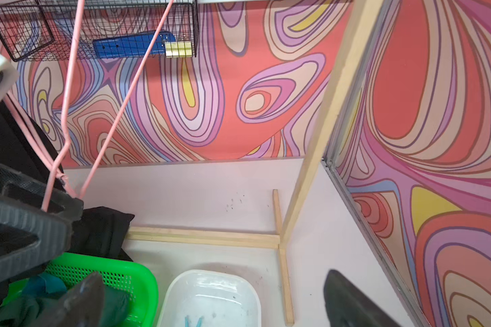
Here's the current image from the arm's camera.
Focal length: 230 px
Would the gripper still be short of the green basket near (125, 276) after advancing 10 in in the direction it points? no
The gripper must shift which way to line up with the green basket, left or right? left
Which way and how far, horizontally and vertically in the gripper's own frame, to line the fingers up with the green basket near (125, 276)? left: 6.5 in, down: 11.0 in
